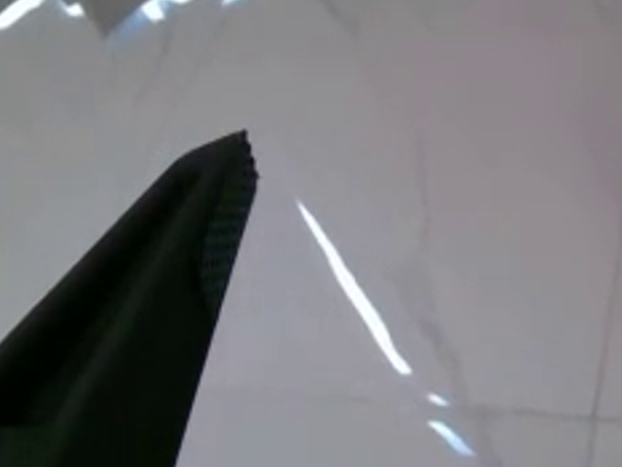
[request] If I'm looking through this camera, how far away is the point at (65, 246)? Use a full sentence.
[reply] Looking through the camera, the point at (65, 246) is about 140 centimetres away.
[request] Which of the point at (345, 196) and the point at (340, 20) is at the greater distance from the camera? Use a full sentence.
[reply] Of the point at (345, 196) and the point at (340, 20), the one with the larger depth is the point at (340, 20).
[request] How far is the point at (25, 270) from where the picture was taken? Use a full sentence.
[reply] The image puts the point at (25, 270) at a depth of 141 centimetres.
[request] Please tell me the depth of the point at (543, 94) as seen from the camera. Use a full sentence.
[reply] Seen from the camera, the point at (543, 94) lies at a depth of 119 centimetres.
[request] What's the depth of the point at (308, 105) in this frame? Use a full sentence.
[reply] The camera sees the point at (308, 105) at a depth of 138 centimetres.
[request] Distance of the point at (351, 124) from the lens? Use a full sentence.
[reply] The image puts the point at (351, 124) at a depth of 131 centimetres.
